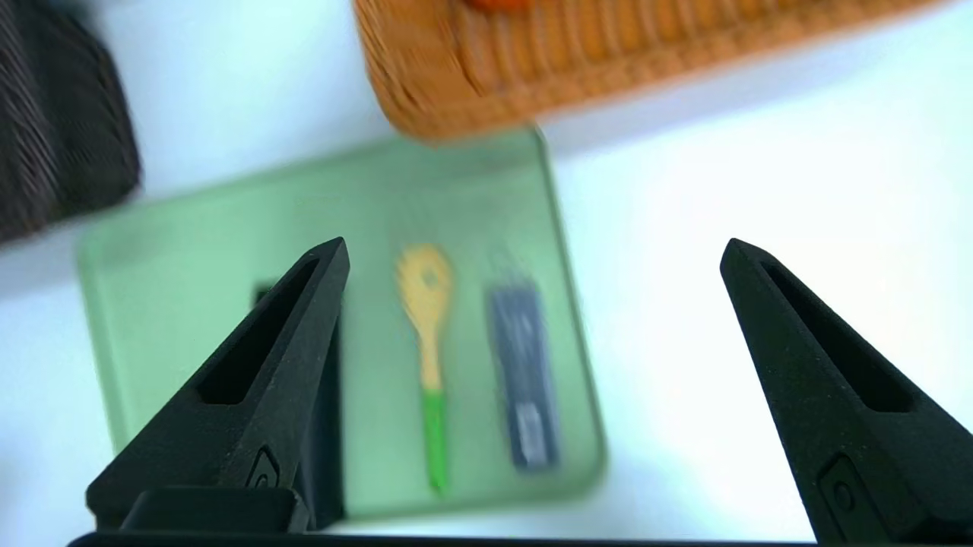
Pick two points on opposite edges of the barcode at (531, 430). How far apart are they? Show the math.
Physical size ≈ 4.1 cm
Opposite edges: (527, 403), (536, 465)
Size in pixels = sqrt((536 - 527)^2 + (465 - 403)^2) = 63 px
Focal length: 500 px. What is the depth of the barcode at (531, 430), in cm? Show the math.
Depth = focal length * physical size / size in pixels = 500 * 4.1 / 63 = 32.5 cm
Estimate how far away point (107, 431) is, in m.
0.406
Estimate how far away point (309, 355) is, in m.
0.094
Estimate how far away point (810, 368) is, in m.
0.083
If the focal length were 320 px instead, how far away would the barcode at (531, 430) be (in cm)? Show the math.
Depth = focal length * physical size / size in pixels = 320 * 4.1 / 63 = 20.8 cm
